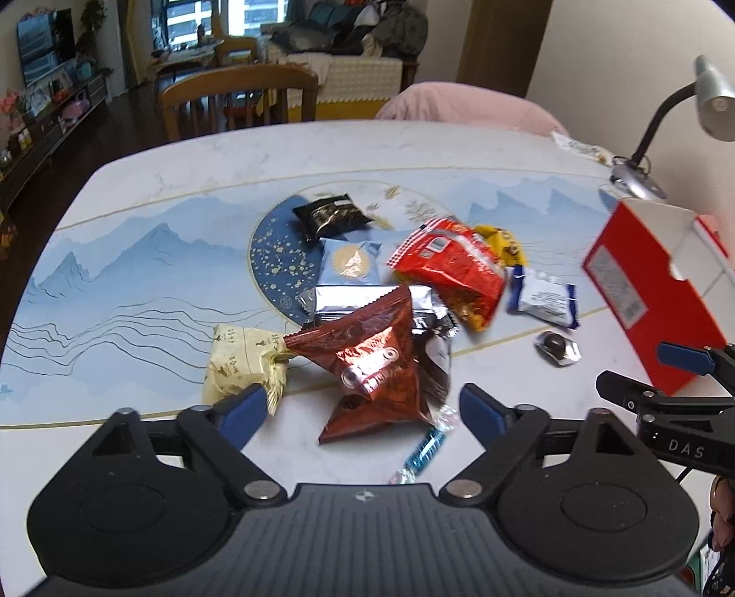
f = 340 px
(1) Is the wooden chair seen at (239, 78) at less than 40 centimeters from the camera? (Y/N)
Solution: N
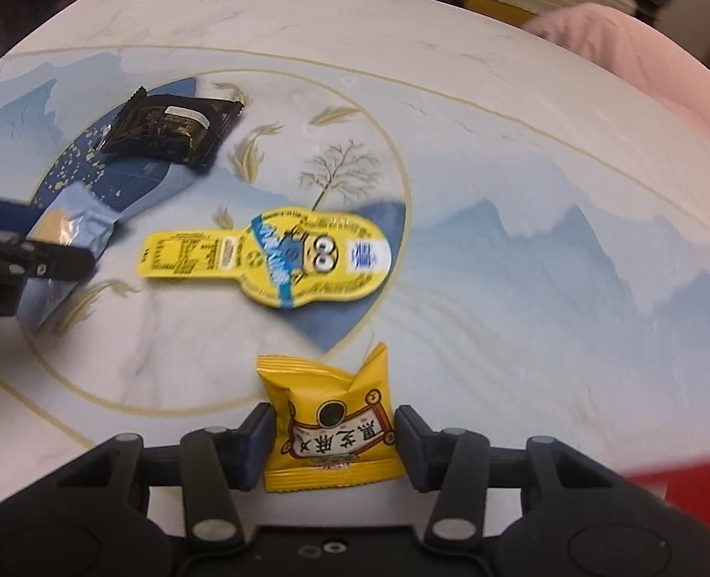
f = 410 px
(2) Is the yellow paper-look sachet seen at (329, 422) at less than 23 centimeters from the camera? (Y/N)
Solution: Y
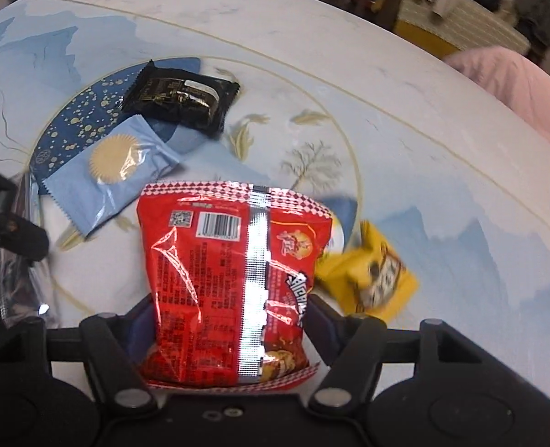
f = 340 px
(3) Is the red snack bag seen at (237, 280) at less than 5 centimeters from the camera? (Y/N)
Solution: N
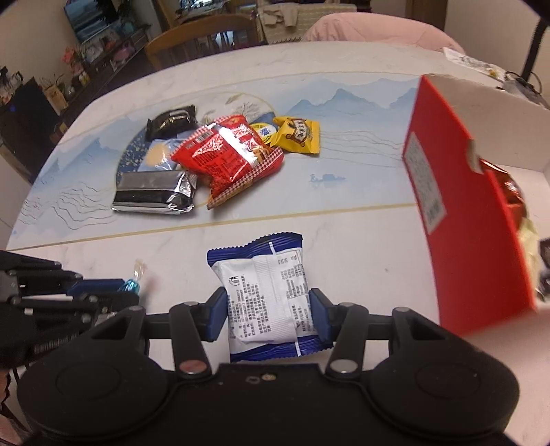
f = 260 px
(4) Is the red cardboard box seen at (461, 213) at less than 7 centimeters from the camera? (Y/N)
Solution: N
